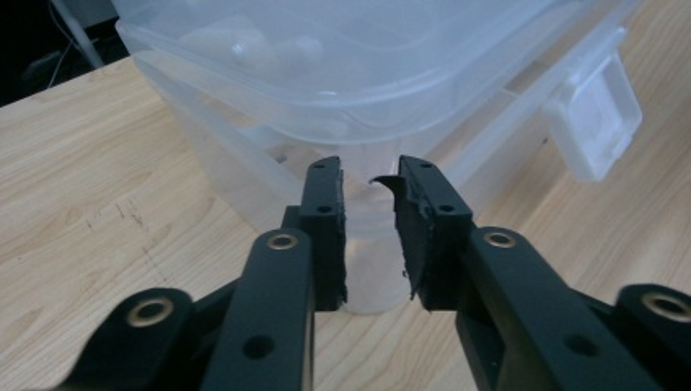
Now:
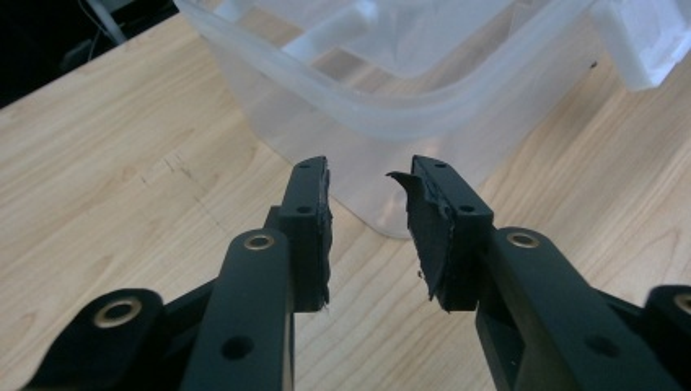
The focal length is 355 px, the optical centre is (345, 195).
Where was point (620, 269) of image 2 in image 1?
hidden
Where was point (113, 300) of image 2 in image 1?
on the gripper
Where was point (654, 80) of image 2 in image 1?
[596, 173]
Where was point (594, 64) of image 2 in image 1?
[545, 140]
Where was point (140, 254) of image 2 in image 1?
[74, 310]
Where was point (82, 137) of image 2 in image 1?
[26, 171]
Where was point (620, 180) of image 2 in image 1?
[565, 257]
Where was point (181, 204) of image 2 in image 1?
[127, 255]
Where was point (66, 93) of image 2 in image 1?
[15, 120]
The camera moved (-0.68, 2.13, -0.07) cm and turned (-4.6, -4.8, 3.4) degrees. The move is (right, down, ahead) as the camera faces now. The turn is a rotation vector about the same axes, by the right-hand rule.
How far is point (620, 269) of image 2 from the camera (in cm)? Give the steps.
Match in image 1: hidden, so can't triangulate
Depth ~ 17.6 cm
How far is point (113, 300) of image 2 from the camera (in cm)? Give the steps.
Match in image 1: it moves with the camera, so can't triangulate
Depth ~ 6.1 cm
